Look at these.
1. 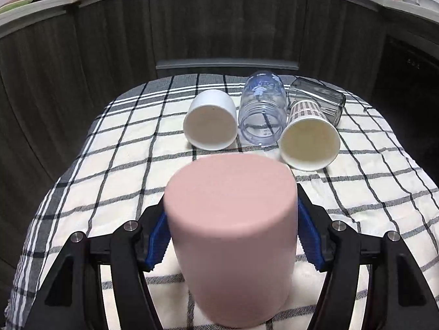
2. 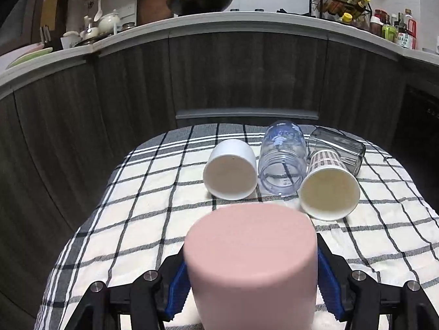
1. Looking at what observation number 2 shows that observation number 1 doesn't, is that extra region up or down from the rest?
up
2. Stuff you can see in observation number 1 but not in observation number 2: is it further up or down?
down
